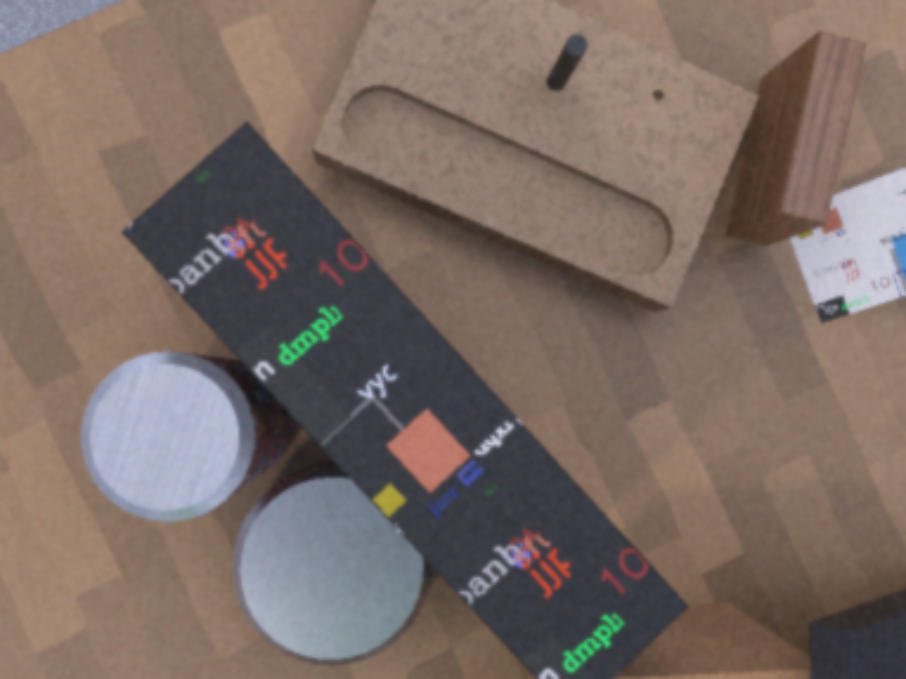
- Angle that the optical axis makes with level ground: 85°
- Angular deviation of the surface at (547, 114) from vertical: 90°
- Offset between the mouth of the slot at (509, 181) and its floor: 9 millimetres
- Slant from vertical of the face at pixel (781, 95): 0°
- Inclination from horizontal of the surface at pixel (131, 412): 0°
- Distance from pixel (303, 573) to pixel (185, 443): 120 millimetres
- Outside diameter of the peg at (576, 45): 9 millimetres
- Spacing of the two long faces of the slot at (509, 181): 34 millimetres
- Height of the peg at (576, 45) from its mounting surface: 43 millimetres
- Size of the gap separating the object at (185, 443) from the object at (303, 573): 8 millimetres
